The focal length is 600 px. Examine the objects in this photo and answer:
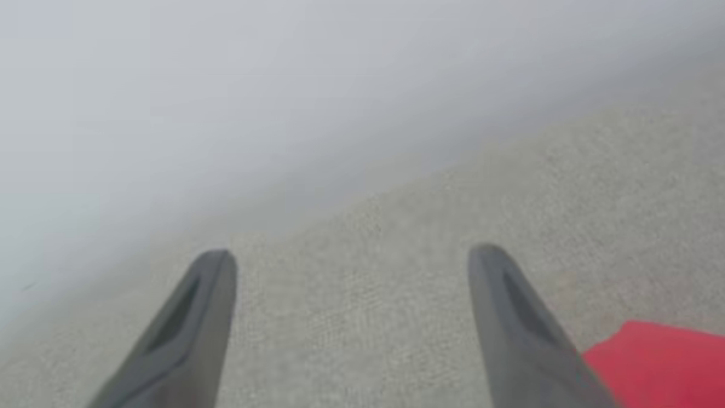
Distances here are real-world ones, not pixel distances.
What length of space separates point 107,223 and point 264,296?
9.39 inches

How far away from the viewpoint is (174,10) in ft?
1.276

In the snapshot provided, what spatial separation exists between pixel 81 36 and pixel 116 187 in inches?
4.97

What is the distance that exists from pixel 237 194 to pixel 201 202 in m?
0.031

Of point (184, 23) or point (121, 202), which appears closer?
point (184, 23)

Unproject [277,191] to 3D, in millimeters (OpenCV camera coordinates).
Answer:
(-72, -10, 507)

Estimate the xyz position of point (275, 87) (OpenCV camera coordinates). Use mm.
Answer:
(-64, -85, 441)

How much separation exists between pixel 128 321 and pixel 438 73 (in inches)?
11.16

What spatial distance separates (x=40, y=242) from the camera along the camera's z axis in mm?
493

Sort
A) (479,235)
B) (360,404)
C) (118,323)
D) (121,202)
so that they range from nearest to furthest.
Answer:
(360,404), (479,235), (118,323), (121,202)

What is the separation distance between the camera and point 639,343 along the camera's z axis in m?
0.211

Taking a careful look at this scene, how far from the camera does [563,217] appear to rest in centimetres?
28.7

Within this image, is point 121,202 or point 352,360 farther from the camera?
point 121,202

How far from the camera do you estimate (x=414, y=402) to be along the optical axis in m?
0.243

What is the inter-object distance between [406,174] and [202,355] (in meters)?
0.440

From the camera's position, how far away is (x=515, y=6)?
43.8 cm

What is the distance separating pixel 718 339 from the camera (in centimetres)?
19.6

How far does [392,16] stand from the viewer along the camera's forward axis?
42.3cm

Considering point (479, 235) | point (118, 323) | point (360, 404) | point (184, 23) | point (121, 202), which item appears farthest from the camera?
point (121, 202)

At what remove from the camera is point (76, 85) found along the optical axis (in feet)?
1.341

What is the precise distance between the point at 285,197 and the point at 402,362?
277mm

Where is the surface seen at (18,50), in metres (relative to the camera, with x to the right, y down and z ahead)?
(-0.220, -0.098, 0.385)

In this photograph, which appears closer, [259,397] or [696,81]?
[259,397]
